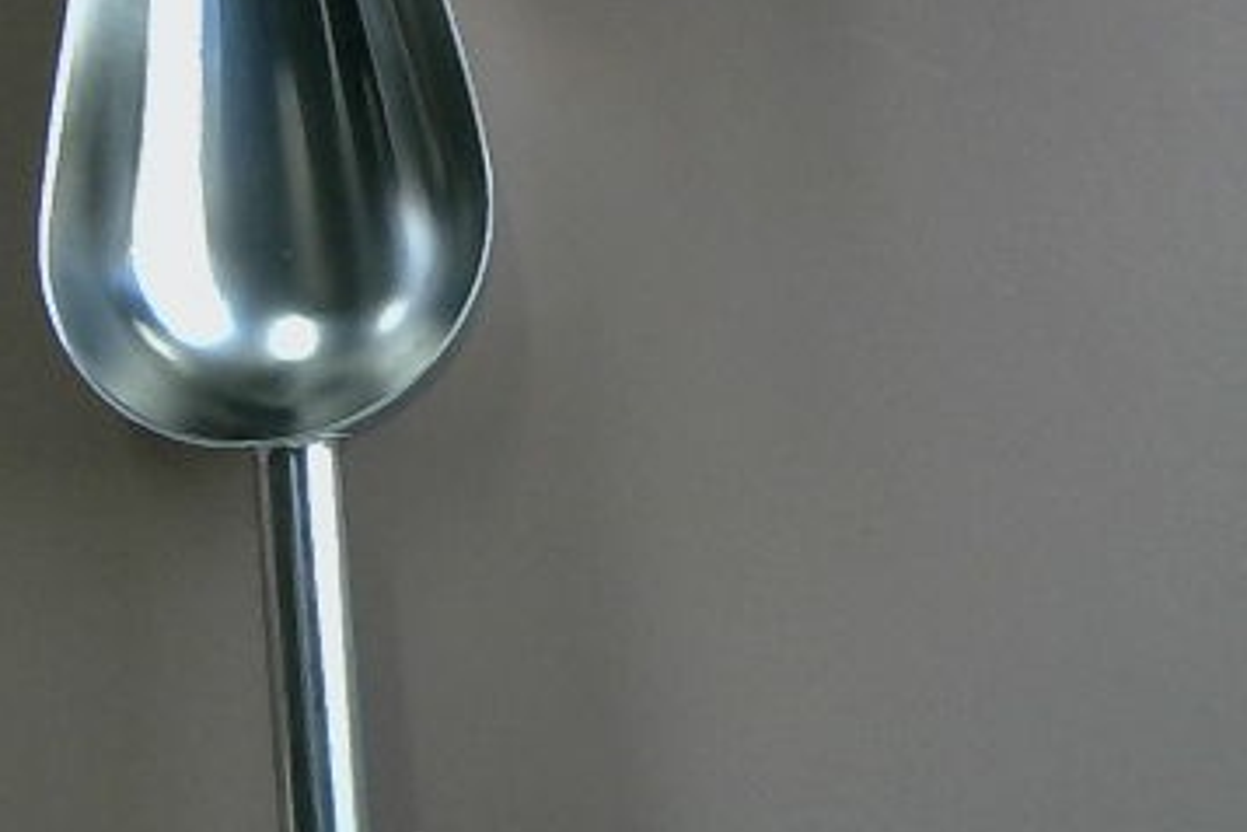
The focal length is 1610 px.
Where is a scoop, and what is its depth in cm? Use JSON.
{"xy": [270, 176], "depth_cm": 36.0}
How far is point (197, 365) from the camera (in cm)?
34.8
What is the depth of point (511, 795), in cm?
37.4
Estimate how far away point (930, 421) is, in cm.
36.9
